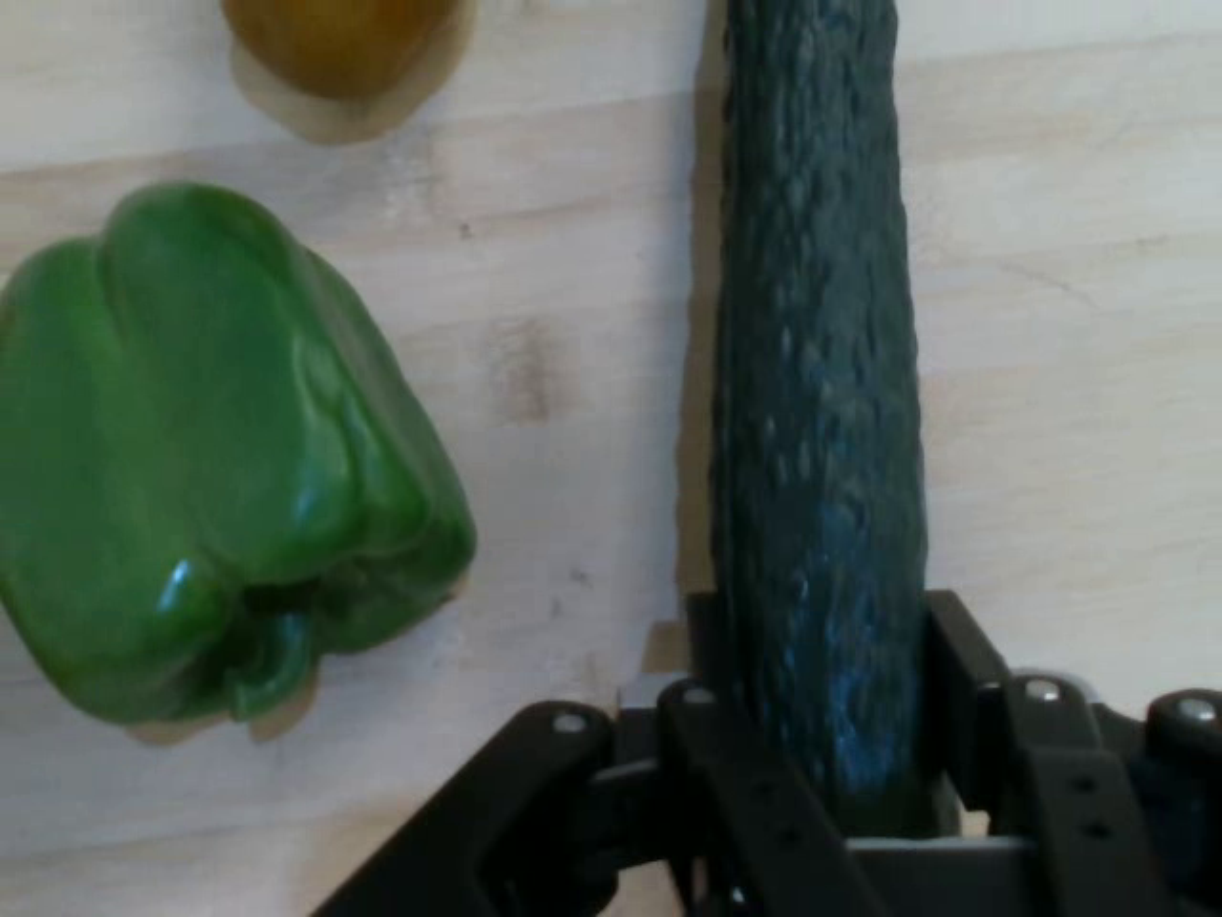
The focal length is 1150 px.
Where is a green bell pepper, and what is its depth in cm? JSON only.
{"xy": [210, 459], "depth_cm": 17.2}
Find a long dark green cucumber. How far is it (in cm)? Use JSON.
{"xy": [820, 423], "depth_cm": 16.5}
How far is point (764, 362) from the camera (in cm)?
17.2
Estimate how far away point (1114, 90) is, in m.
0.26
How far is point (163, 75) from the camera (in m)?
0.26
